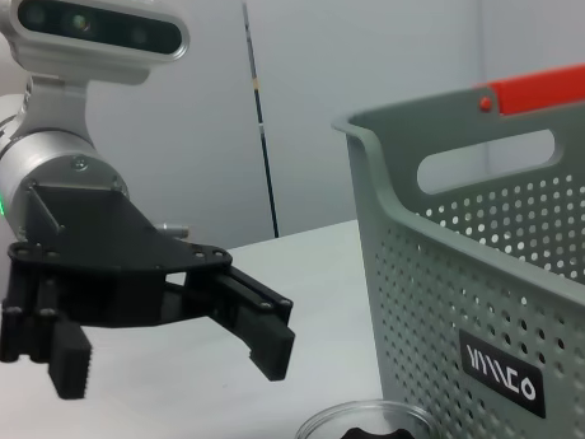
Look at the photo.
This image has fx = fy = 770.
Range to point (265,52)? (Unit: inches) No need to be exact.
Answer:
Roughly 36 inches
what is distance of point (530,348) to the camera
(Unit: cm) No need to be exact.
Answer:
Roughly 30 centimetres
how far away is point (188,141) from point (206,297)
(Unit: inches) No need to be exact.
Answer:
Roughly 23 inches
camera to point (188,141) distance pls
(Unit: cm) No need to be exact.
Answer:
Roughly 93 centimetres
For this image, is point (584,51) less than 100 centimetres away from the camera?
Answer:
Yes
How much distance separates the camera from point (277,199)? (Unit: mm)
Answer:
Roughly 981 millimetres
